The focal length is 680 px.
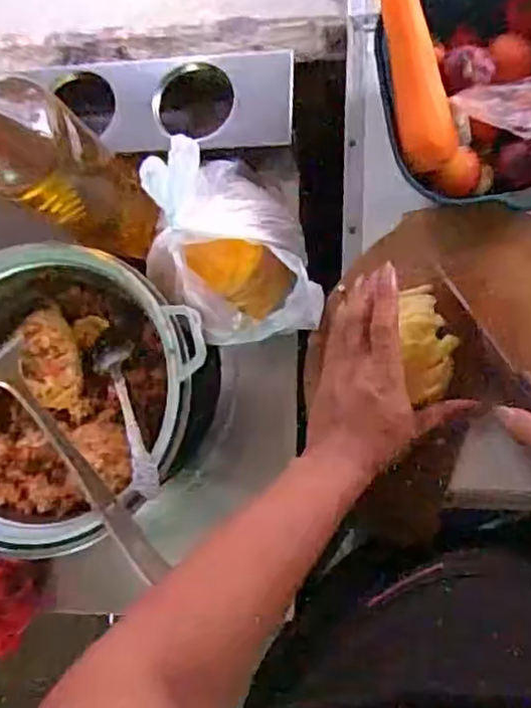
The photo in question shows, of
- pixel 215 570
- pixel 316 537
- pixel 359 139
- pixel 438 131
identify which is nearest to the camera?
pixel 215 570

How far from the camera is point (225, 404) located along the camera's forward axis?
0.720 m

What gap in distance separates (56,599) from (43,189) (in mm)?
439

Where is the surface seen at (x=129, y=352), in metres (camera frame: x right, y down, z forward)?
(-0.130, -0.001, 0.669)

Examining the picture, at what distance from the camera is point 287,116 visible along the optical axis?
686mm

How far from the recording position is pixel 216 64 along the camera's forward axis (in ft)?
2.288

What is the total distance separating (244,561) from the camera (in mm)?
446

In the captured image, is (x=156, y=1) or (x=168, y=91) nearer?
(x=168, y=91)

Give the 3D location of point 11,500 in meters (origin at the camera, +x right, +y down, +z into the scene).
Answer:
(-0.239, 0.139, 0.662)

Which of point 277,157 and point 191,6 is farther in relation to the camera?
point 191,6

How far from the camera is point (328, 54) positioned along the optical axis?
0.729 m

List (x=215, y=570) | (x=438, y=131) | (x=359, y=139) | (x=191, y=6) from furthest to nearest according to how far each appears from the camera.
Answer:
(x=191, y=6)
(x=359, y=139)
(x=438, y=131)
(x=215, y=570)

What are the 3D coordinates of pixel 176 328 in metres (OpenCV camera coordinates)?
(-0.079, -0.022, 0.622)

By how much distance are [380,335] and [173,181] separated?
0.216m

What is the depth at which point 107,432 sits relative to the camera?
0.643 metres

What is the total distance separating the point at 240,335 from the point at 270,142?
0.637ft

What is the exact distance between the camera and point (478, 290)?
0.618m

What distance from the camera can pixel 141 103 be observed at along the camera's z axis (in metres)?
0.728

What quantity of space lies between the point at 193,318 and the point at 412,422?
0.213m

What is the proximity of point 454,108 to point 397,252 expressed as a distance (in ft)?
0.441

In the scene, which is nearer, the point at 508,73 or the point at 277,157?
the point at 508,73

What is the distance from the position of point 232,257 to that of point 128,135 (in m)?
0.180

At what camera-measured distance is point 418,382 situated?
0.584m
